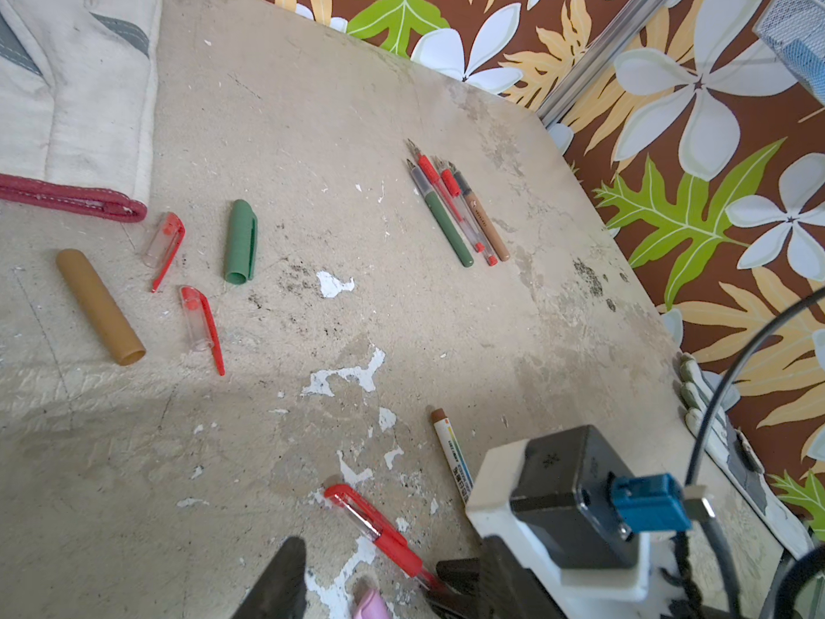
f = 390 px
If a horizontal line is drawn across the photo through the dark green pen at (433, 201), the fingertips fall below it.
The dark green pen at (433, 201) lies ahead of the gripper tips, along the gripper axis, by 34.1 centimeters.
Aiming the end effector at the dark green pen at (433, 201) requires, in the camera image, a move up.
